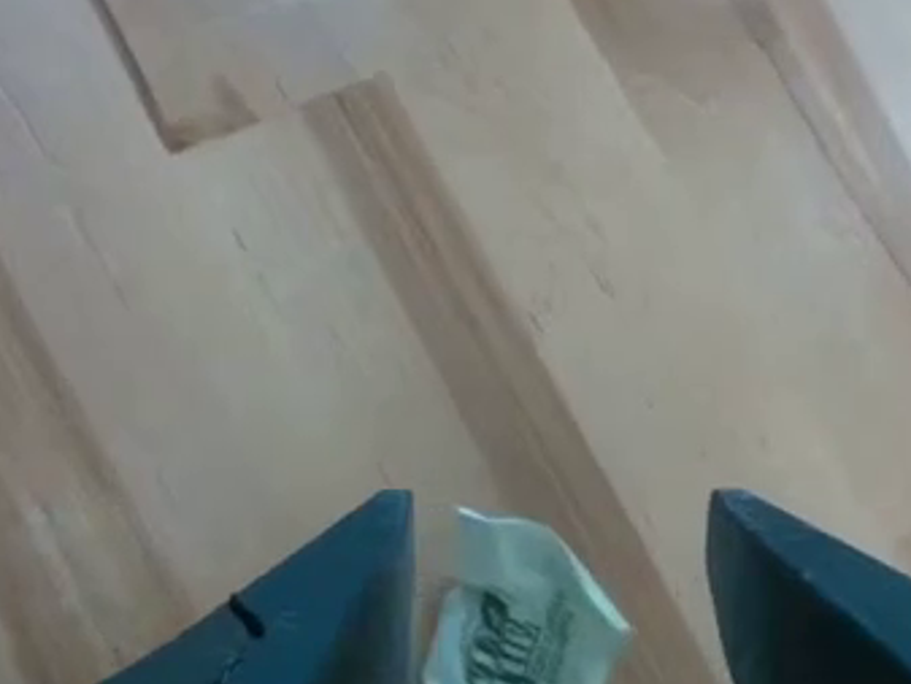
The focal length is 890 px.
To reach the pale green packet near (x=531, y=639), how far do I go left or right, up or down, forward or back?
Options: left: 5 millimeters; down: 35 millimeters; forward: 28 millimeters | left: 5 millimeters; up: 35 millimeters; forward: 28 millimeters
=> left: 5 millimeters; down: 35 millimeters; forward: 28 millimeters
